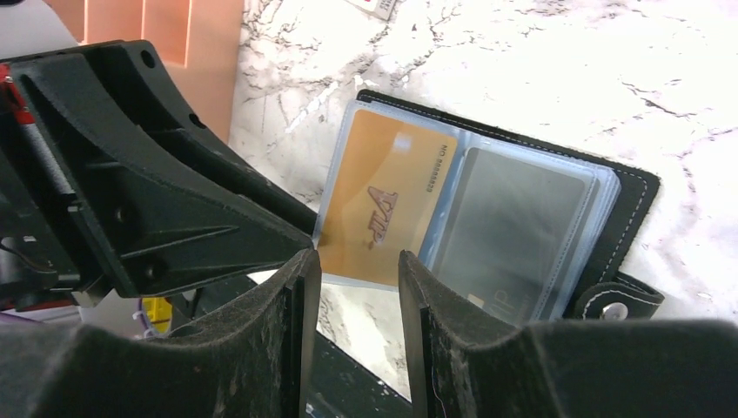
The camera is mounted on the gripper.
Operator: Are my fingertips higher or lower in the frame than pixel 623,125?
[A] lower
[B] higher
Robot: [A]
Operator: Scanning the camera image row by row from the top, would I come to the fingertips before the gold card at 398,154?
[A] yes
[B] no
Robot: [B]
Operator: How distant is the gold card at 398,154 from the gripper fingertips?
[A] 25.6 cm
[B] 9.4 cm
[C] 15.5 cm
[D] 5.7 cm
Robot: [D]
